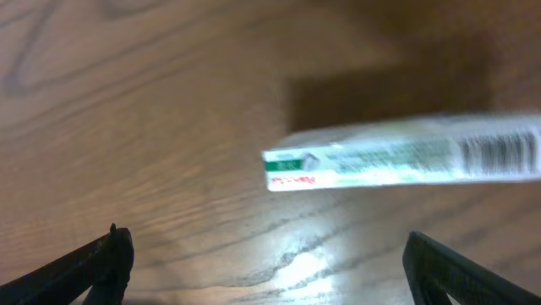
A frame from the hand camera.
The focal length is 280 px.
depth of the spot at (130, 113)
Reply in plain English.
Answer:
That's 0.223 m.
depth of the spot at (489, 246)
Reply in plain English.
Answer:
That's 0.166 m.
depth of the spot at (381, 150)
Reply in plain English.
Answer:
That's 0.126 m.
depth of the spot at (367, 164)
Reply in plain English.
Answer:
That's 0.128 m.
